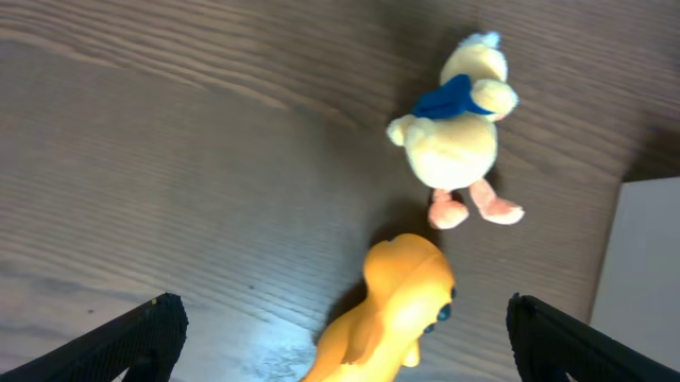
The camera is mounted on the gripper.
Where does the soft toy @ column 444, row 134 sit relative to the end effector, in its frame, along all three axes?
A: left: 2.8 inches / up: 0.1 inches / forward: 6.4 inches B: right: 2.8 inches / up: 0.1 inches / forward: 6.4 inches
B
